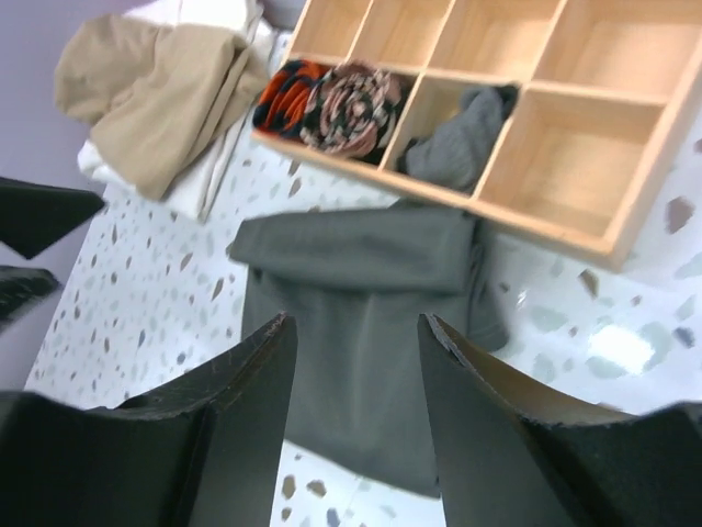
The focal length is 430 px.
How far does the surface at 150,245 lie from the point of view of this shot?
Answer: 55.4 centimeters
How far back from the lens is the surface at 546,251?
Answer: 27.6 centimeters
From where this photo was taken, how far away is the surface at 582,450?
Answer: 4.6 centimeters
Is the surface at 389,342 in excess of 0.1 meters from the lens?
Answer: yes
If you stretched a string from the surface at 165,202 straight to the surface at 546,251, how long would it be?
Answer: 42.8 centimeters
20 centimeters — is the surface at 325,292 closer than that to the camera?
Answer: no
